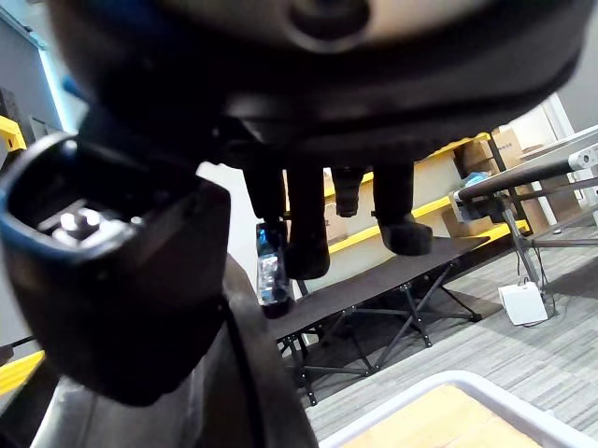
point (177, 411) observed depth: 69 millimeters.
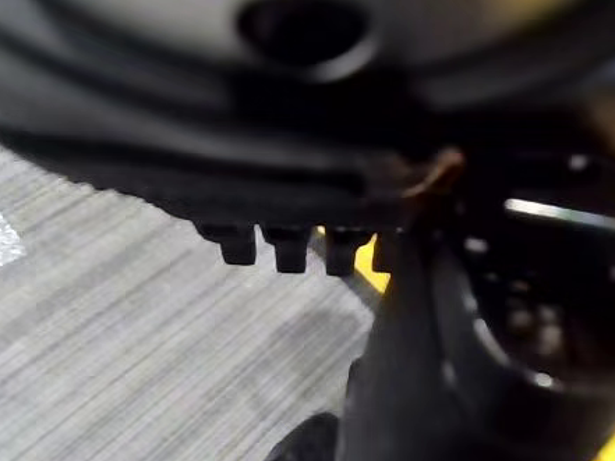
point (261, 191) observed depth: 63 millimeters.
